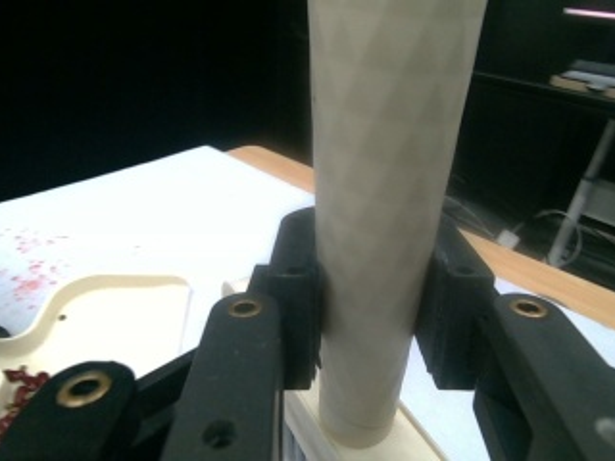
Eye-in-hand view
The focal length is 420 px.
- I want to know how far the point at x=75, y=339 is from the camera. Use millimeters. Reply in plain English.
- The depth of the point at x=75, y=339 is 330 mm.
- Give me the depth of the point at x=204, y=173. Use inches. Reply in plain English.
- In camera coordinates, the point at x=204, y=173 has a depth of 23.6 in.
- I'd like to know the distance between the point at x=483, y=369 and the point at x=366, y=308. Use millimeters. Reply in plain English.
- The actual distance between the point at x=483, y=369 and the point at x=366, y=308 is close to 24 mm.
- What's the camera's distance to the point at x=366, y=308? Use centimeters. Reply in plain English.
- Measured from the camera, the point at x=366, y=308 is 8.2 cm away.
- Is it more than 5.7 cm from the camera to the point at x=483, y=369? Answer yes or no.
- yes
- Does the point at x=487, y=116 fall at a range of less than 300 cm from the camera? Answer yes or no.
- yes
